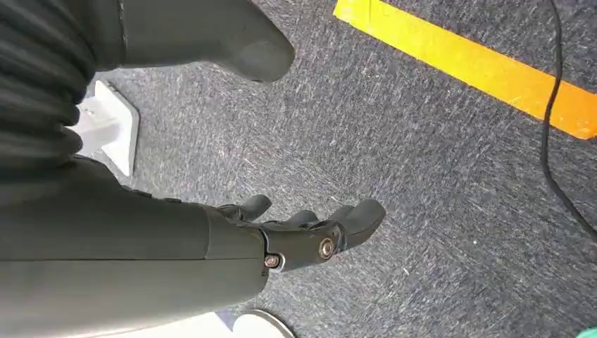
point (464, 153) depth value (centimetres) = 59
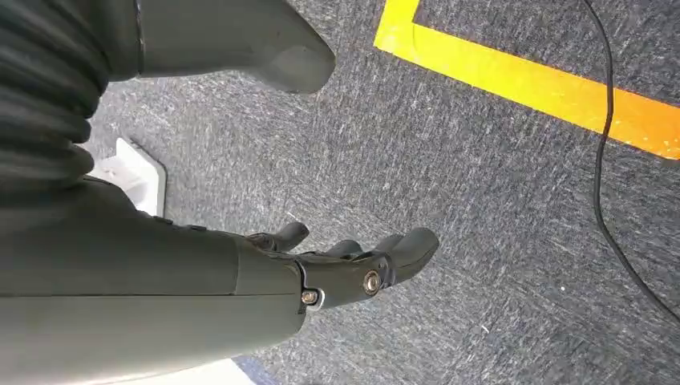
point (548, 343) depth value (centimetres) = 65
